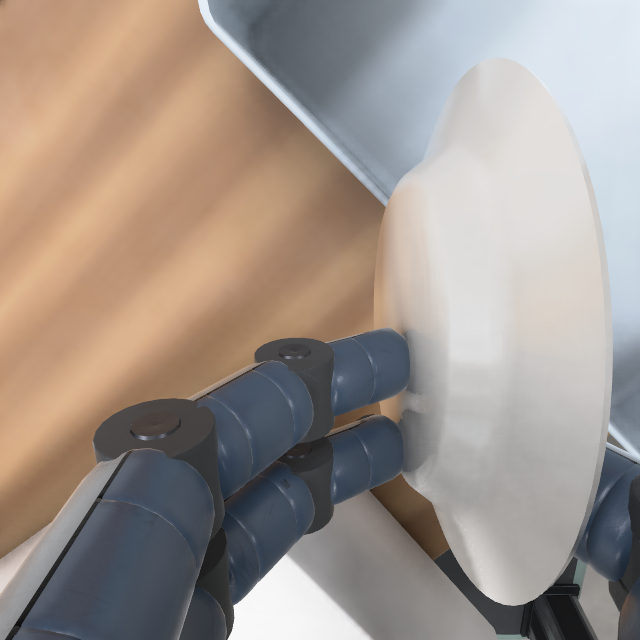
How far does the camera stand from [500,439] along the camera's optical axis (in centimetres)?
8.7

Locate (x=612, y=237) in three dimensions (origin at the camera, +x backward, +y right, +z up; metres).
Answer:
(-0.263, 0.149, 0.042)

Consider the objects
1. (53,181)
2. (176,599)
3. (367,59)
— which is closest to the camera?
(176,599)

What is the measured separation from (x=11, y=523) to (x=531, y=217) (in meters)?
0.385

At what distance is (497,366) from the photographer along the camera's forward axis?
85mm

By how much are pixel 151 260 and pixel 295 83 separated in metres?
0.117

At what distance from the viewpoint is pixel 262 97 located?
24.6cm

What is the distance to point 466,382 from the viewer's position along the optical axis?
89 mm

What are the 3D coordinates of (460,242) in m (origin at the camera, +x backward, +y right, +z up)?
(-0.091, 0.025, 0.014)

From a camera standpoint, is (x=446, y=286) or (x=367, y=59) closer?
(x=446, y=286)

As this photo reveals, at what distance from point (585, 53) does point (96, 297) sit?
272 millimetres

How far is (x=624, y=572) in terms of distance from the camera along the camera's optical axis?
0.258ft

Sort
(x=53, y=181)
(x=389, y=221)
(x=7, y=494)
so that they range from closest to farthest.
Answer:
(x=389, y=221) < (x=53, y=181) < (x=7, y=494)

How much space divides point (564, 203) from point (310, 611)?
363mm

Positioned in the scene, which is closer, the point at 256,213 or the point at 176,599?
the point at 176,599

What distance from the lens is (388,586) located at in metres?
0.261

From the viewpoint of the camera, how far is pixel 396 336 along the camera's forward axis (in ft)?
0.369

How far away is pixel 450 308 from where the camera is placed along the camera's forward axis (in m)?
0.090

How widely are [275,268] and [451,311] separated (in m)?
0.194

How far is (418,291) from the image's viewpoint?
10.2cm

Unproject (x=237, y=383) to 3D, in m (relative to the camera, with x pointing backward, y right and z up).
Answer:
(-0.089, -0.014, -0.011)

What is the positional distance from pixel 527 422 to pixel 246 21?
0.668ft

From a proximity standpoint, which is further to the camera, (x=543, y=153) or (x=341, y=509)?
(x=341, y=509)
